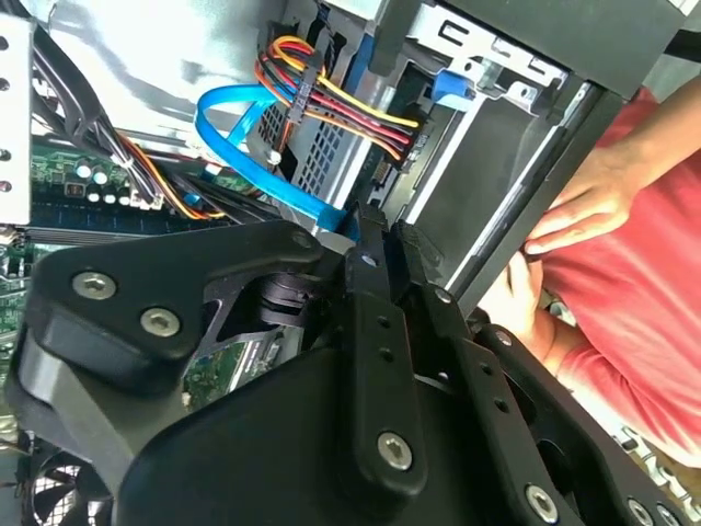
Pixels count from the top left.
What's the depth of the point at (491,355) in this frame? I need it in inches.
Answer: ~3.9 in
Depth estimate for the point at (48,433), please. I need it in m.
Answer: ~0.074 m
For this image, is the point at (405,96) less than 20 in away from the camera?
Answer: yes
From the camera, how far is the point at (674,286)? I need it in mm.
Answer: ~605 mm
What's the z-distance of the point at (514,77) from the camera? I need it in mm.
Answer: ~180 mm
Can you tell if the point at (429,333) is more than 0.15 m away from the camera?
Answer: no
